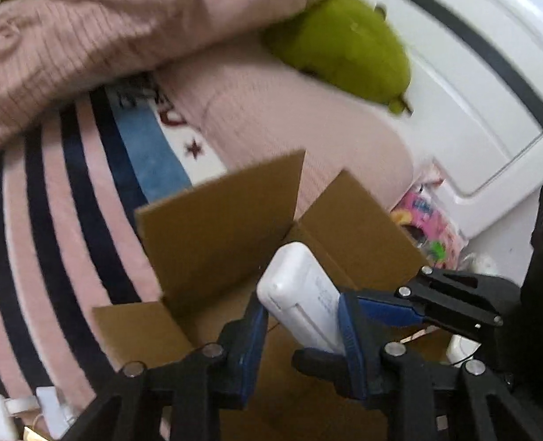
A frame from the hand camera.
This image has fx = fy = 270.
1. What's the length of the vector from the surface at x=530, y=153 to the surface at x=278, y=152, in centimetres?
54.8 cm
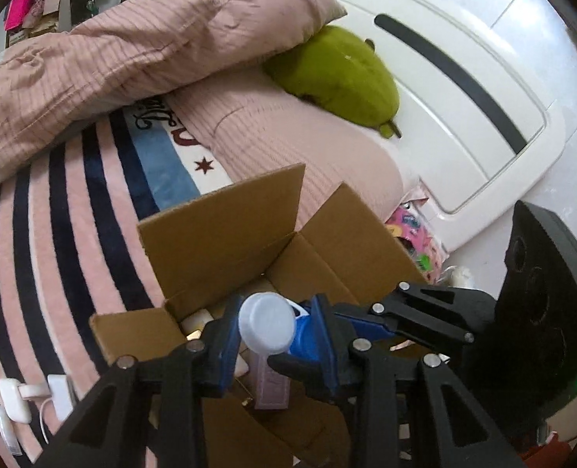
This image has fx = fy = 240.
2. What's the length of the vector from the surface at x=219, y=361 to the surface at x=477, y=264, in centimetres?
79.9 cm
